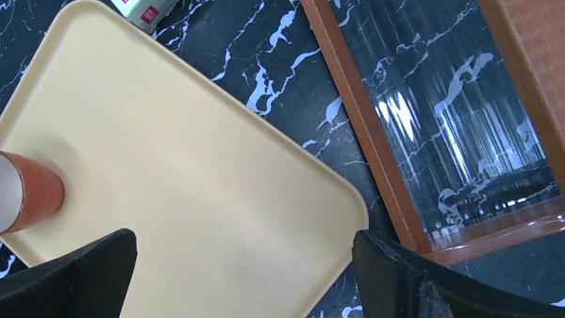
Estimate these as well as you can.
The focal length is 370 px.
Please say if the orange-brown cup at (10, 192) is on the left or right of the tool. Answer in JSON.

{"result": "left"}

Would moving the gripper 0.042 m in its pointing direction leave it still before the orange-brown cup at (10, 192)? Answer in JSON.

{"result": true}

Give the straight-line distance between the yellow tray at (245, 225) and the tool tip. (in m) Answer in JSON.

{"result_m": 0.133}

